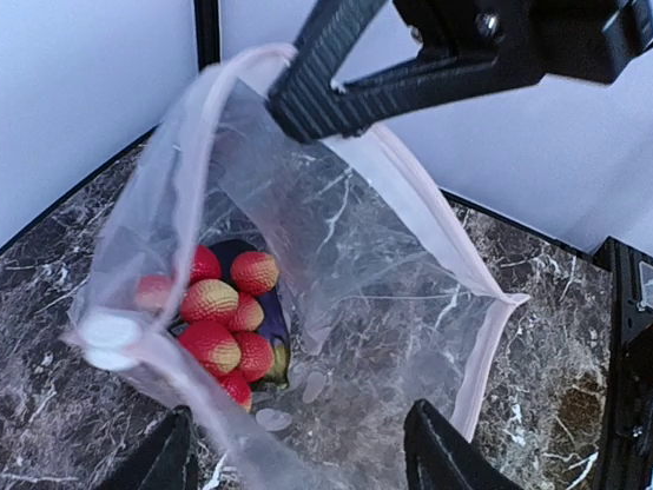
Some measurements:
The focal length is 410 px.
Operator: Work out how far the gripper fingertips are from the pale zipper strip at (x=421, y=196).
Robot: About 2.9 inches straight-line.
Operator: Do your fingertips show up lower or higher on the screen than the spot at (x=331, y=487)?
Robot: The fingertips are higher in the photo.
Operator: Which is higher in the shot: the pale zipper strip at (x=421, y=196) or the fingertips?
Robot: In the shot, the pale zipper strip at (x=421, y=196) appears higher than the fingertips.
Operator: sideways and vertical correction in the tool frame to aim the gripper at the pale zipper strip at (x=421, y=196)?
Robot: Move 1.5 inches right and 1.6 inches up.
